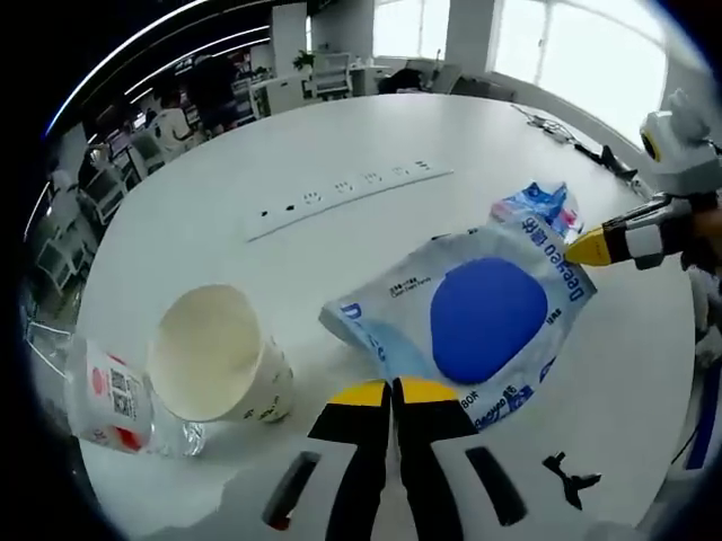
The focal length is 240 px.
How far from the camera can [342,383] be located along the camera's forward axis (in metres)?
0.15

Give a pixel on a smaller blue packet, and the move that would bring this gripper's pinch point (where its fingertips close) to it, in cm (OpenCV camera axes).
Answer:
[539, 209], offset (19.2, -13.6, 11.6)

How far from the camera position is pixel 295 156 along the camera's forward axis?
1.142 feet

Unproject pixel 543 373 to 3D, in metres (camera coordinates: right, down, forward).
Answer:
(0.114, 0.069, 0.136)

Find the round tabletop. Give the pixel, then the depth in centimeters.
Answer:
(339, 135), 39.9 centimeters

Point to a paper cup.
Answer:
[220, 361]

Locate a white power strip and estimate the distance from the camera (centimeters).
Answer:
(350, 192), 27.6 centimeters

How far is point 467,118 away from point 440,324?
64.5cm

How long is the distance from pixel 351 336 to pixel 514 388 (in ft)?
0.36

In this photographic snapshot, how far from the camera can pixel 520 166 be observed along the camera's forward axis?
361 millimetres

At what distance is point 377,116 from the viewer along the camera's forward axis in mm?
486

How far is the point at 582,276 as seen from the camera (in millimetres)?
161

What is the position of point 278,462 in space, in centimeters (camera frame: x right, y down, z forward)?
(-7.1, 12.1, 11.1)

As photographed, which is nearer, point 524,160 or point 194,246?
point 194,246

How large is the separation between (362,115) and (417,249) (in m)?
0.51

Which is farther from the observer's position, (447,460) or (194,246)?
(194,246)

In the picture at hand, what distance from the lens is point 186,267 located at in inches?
8.01

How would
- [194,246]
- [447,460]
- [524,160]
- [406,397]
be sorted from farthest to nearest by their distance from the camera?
1. [524,160]
2. [194,246]
3. [406,397]
4. [447,460]

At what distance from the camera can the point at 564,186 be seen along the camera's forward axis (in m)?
0.24

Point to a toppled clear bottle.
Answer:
(113, 400)

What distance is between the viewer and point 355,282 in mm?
198

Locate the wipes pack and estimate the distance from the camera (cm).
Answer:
(480,320), 14.3 cm

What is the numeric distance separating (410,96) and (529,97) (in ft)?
5.80
